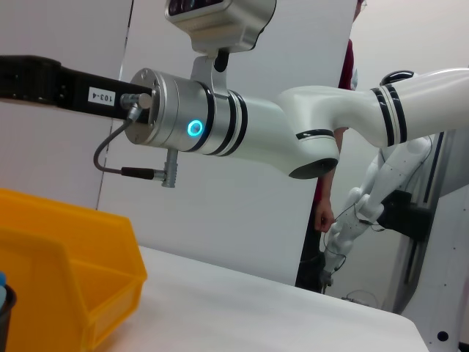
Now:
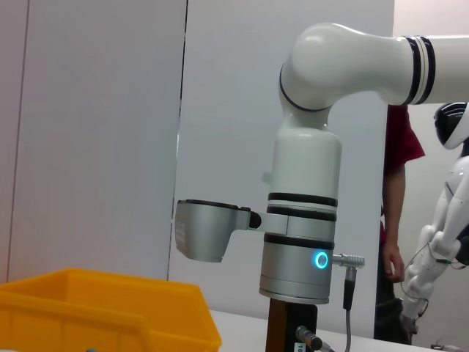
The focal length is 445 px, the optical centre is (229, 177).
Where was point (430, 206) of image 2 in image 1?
[361, 170]
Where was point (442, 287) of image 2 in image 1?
[359, 246]
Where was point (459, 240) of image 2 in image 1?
[383, 205]
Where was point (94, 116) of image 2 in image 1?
[27, 20]
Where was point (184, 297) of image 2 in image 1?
[112, 228]
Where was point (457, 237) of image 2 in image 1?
[382, 202]
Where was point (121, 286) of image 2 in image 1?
[43, 210]
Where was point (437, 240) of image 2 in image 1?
[363, 202]
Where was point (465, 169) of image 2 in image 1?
hidden
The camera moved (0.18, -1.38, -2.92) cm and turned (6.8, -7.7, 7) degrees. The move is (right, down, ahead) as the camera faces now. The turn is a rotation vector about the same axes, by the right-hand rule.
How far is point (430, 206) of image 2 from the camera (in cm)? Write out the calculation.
Match in image 1: (361, 170)
Lens distortion: small
Without the rotation = (361, 170) rotated by (-6.8, 7.7, -7) degrees = (431, 203)
Disparity in y = 203 - 206 = -3 px, too small to triangulate
Estimated depth ≈ 247.7 cm
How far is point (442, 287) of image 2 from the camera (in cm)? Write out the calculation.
Match in image 1: (359, 246)
Lens distortion: small
Without the rotation = (359, 246) rotated by (-6.8, 7.7, -7) degrees = (443, 285)
Disparity in y = 285 - 287 = -2 px, too small to triangulate
Estimated depth ≈ 230.0 cm
